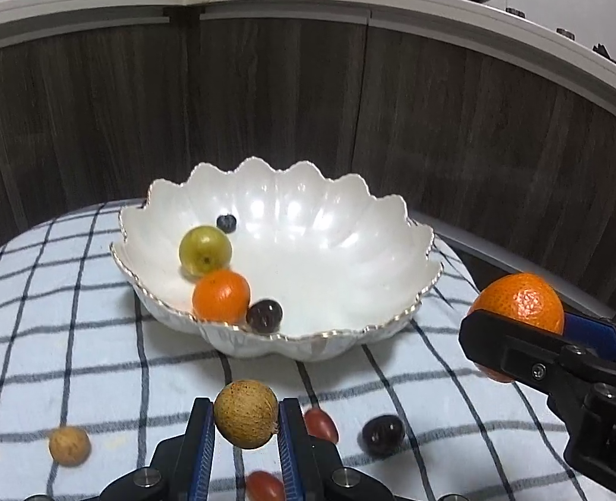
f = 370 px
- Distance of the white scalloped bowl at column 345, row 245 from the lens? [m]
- 0.402m
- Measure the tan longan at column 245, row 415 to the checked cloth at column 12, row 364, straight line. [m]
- 0.246m
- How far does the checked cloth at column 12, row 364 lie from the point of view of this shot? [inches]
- 8.4in
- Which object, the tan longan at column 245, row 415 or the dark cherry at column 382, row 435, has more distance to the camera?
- the dark cherry
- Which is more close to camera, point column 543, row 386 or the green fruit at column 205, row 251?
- point column 543, row 386
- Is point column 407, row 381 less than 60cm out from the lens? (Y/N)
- Y
